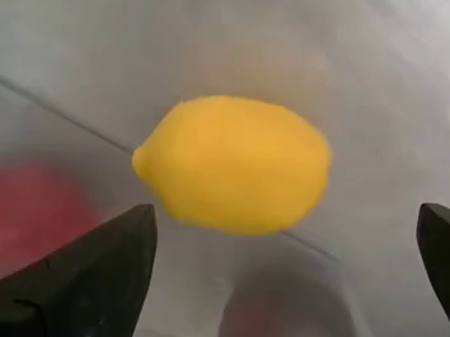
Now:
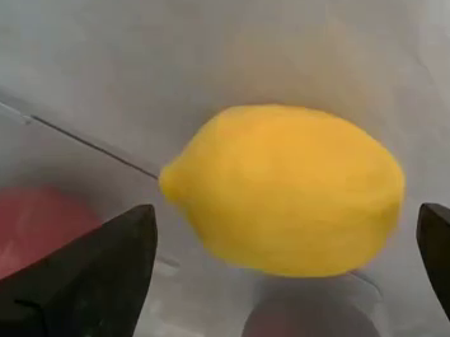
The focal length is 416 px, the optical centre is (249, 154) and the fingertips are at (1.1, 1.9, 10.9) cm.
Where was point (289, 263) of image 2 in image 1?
[237, 221]
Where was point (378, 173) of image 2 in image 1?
[309, 151]
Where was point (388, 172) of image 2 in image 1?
[317, 149]
